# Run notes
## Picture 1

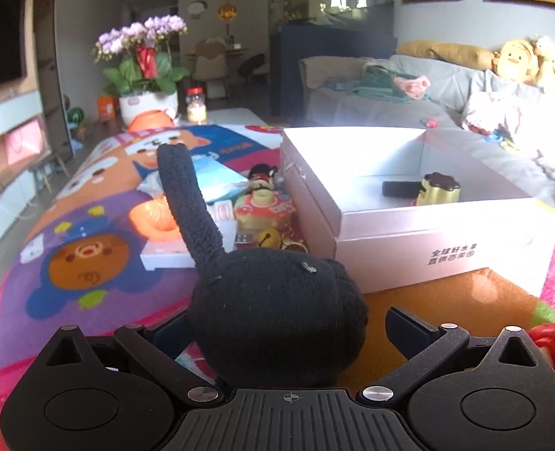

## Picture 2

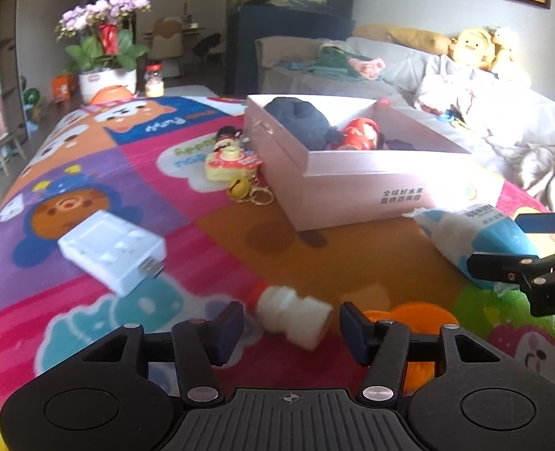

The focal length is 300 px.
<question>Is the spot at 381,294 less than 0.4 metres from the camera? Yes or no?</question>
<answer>Yes.</answer>
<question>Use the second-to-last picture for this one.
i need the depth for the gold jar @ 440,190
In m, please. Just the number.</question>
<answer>0.255</answer>
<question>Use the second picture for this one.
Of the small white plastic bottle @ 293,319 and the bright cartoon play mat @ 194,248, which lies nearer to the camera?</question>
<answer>small white plastic bottle</answer>
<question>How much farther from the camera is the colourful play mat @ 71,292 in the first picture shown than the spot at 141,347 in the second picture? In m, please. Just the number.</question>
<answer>0.116</answer>
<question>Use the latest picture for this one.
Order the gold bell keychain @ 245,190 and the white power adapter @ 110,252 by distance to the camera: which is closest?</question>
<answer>white power adapter</answer>
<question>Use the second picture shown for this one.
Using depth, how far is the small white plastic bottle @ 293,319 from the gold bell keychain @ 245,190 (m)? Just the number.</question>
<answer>0.150</answer>
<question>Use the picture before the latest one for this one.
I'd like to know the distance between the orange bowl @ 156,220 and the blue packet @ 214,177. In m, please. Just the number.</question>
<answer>0.070</answer>
